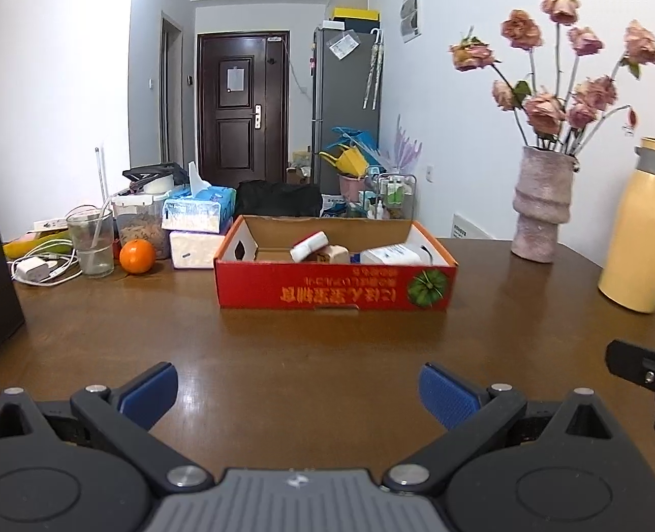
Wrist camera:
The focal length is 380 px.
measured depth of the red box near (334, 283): 50.2 cm.
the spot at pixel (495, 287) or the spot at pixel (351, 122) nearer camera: The spot at pixel (495, 287).
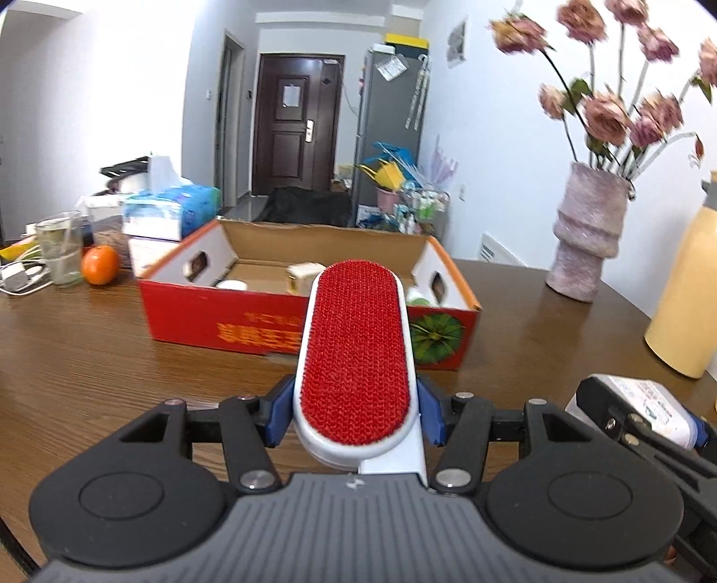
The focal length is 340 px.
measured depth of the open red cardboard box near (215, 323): 29.4 cm.
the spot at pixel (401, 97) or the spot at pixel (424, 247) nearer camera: The spot at pixel (424, 247).
